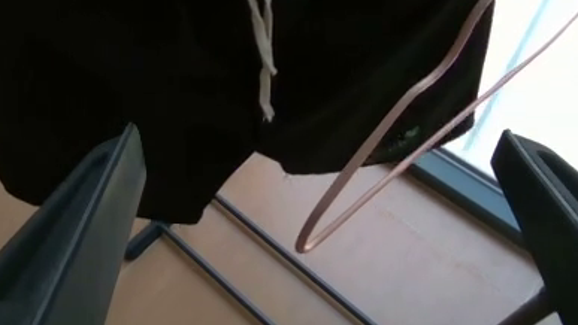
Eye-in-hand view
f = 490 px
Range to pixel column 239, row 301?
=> 45.9 inches.
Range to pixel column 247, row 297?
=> 46.4 inches.
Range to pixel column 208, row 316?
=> 45.5 inches.
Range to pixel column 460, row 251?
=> 48.1 inches.
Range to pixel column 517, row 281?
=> 46.6 inches.
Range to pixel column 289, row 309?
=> 45.8 inches.
